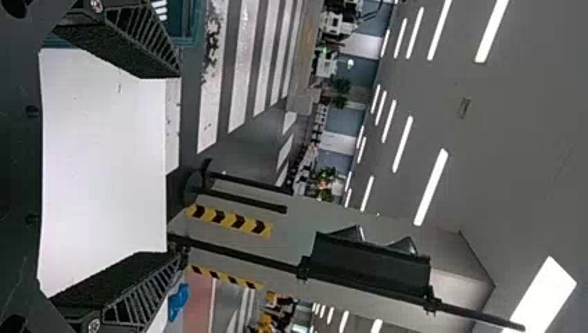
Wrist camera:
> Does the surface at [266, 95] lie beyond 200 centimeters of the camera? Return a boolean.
True
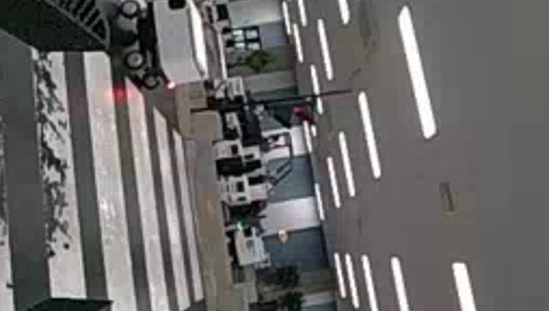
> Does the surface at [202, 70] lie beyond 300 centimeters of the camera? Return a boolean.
True
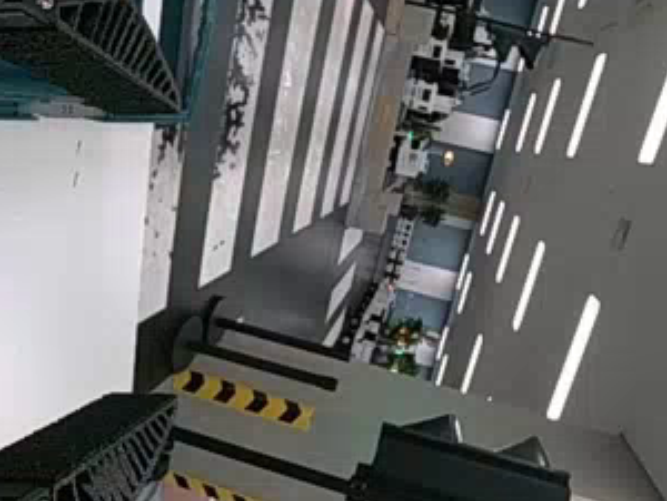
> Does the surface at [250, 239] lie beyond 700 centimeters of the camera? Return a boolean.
False
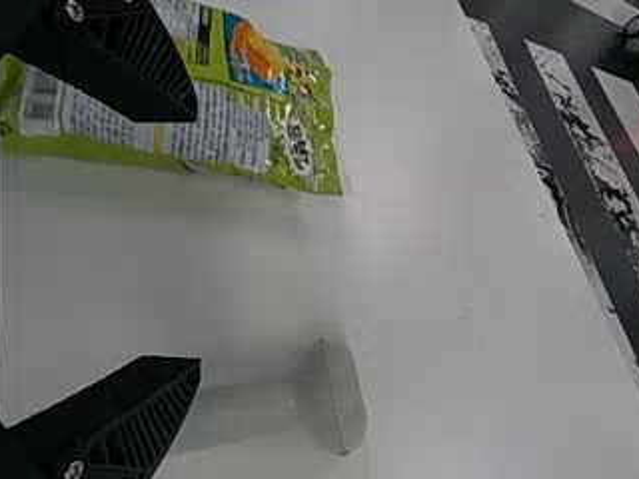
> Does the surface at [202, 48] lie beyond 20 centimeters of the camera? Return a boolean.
True
